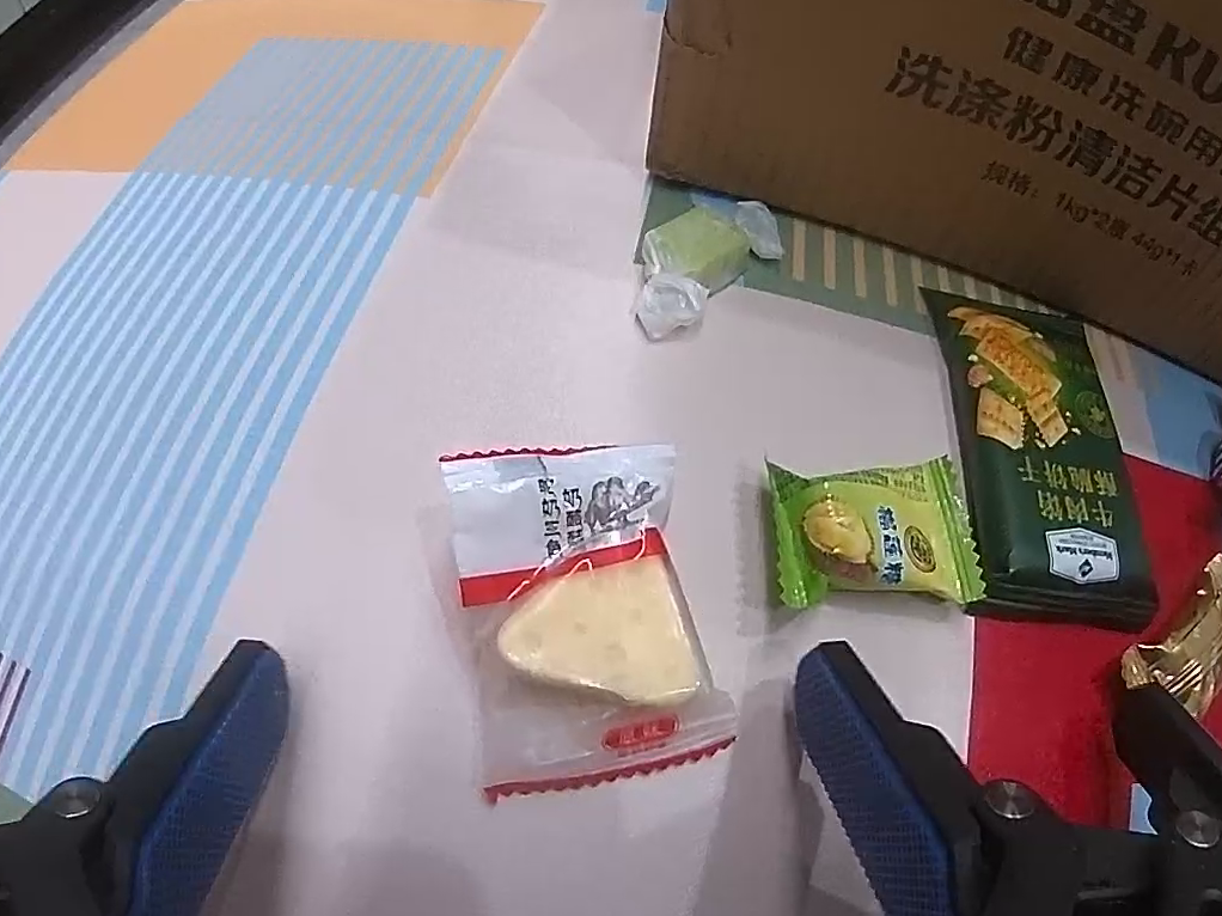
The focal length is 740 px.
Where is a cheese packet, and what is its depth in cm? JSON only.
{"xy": [592, 672], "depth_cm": 11.6}
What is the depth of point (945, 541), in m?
0.13
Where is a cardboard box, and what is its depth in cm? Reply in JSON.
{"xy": [1010, 8], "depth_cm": 10.8}
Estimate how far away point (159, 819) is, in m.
0.07
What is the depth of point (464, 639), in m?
0.13
